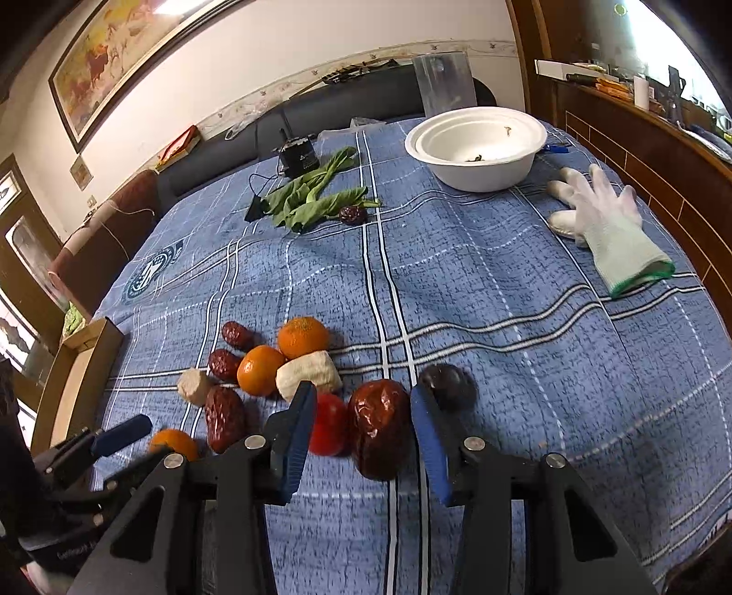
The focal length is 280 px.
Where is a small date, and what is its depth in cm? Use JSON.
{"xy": [352, 214], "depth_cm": 24.9}
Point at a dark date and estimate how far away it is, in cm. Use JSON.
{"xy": [446, 385], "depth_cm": 12.5}
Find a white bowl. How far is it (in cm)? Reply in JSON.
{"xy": [476, 147], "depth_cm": 26.4}
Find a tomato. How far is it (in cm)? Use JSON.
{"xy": [327, 430], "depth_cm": 12.1}
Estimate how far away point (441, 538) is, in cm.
9.2
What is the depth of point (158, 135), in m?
1.159
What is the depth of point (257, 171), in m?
0.503
